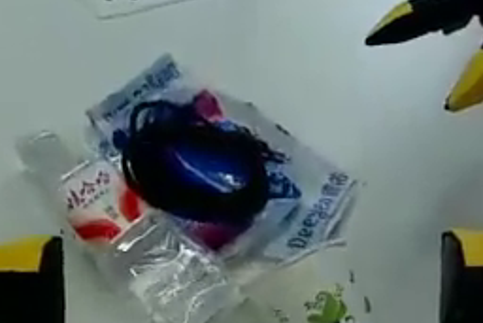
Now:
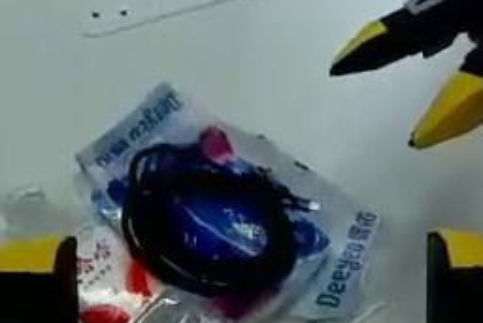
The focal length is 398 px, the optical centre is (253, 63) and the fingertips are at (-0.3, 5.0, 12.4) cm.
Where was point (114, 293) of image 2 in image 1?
[109, 211]
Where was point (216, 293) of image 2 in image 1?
[198, 225]
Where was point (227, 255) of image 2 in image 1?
[209, 195]
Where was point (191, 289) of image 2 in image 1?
[176, 218]
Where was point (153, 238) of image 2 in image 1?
[148, 178]
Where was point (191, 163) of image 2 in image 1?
[186, 119]
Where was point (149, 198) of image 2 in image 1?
[147, 146]
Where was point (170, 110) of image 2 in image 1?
[170, 78]
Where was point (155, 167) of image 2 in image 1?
[153, 119]
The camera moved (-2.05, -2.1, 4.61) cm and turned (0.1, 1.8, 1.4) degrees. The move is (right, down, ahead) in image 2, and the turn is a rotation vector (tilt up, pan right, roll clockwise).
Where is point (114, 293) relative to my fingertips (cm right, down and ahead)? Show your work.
In image 1: (109, 211)
Lens distortion: too large to triangulate
Depth ≈ 15.4 cm
Right of the camera ≈ -6.4 cm
Down from the camera ≈ 10.6 cm
From the fingertips = (right, down, depth) - fingertips = (-6.4, 10.6, 15.4) - (-0.3, 5.0, 12.4) = (-6.1, 5.6, 3.0) cm
Between the fingers? no
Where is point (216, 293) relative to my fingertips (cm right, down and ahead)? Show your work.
In image 1: (198, 225)
Lens distortion: too large to triangulate
Depth ≈ 16.9 cm
Right of the camera ≈ -1.8 cm
Down from the camera ≈ 11.1 cm
From the fingertips = (right, down, depth) - fingertips = (-1.8, 11.1, 16.9) - (-0.3, 5.0, 12.4) = (-1.5, 6.1, 4.5) cm
Between the fingers? no
